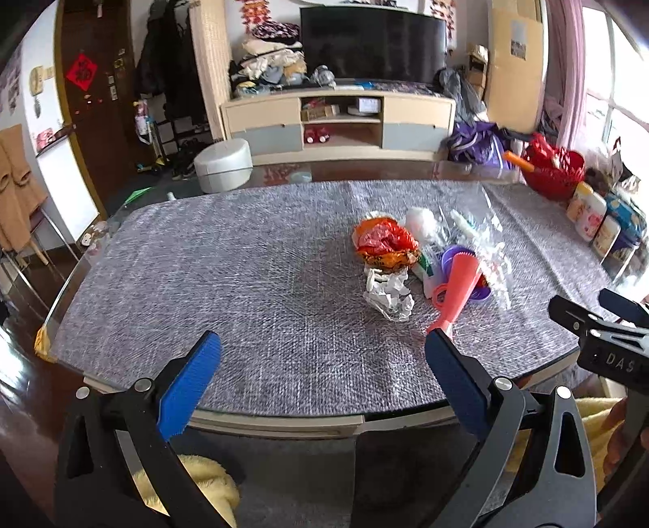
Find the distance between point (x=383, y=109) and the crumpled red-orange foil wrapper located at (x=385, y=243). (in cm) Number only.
139.6

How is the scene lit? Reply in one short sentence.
Bright daylight comes in through the window on the right.

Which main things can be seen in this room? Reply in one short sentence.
There is a table with a grey cover and crumpled wrappers, a television on a cabinet, a white stool, a dark door and black gripper arms.

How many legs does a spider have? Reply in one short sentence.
A spider has eight legs.

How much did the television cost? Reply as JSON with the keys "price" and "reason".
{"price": null, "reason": "The photo can't show what it cost."}

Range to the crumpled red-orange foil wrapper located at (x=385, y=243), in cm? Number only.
27.6

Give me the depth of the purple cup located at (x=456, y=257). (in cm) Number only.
24.2

